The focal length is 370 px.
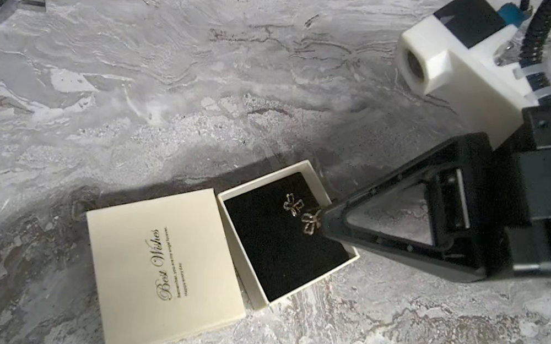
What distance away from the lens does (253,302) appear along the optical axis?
238mm

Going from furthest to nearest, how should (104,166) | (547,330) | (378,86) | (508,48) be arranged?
(378,86) > (547,330) > (104,166) > (508,48)

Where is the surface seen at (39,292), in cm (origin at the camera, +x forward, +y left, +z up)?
(20.9, 14.6, -7.0)

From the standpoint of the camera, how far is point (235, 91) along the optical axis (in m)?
0.326

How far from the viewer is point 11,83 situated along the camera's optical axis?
0.263 meters

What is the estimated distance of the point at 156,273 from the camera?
203 mm

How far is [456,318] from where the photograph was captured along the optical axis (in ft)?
0.957

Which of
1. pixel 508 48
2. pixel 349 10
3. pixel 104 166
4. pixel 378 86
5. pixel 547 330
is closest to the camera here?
pixel 508 48

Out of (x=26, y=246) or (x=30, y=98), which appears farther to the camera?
(x=30, y=98)

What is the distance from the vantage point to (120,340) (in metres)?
0.181

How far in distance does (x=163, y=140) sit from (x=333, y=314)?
175 mm

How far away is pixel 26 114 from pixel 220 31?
7.14 inches

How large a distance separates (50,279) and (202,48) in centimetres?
21.9

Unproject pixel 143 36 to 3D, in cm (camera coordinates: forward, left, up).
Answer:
(32.4, 11.7, 11.1)

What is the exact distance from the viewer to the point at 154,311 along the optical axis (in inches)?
7.60

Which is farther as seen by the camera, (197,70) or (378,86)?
(378,86)

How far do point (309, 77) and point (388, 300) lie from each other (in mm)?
196

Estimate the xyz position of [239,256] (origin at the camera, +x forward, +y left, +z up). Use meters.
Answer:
(0.236, 0.025, -0.052)

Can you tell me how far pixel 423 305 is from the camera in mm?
287

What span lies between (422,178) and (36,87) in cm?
27.4

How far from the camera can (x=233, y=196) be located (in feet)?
0.845

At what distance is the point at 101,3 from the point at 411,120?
30.2 cm

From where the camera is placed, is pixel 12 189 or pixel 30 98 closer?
pixel 12 189
